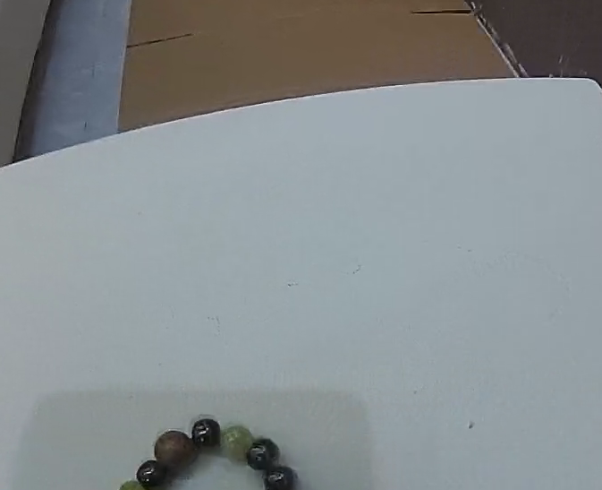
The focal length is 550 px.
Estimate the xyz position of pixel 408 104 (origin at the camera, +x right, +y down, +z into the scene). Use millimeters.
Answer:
(39, -52, 193)

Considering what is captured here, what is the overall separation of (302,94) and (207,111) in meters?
0.154

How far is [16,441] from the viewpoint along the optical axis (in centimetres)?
12.9

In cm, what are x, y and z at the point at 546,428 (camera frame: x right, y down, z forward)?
(6.4, 4.4, 12.6)

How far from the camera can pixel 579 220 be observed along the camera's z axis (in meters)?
0.162

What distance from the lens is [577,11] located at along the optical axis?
0.692m

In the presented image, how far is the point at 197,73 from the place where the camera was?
92.3 cm

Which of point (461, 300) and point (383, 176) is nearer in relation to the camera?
point (461, 300)

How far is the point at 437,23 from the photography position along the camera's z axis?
0.995m

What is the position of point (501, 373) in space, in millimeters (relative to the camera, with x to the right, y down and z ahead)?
(53, 32, 136)

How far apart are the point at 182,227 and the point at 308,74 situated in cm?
79.5

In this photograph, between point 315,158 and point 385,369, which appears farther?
point 315,158

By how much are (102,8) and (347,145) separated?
114.1cm

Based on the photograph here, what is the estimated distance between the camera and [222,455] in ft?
0.413

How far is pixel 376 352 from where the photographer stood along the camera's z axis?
140 millimetres

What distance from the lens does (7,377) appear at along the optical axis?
140 mm

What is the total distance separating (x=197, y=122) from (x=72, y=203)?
5.2 centimetres

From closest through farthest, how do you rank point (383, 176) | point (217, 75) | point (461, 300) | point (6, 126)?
point (461, 300), point (383, 176), point (6, 126), point (217, 75)

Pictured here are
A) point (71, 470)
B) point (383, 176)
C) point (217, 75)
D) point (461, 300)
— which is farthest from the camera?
point (217, 75)

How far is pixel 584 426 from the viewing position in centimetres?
12.6

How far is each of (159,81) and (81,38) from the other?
0.906 ft

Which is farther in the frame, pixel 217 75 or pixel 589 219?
pixel 217 75
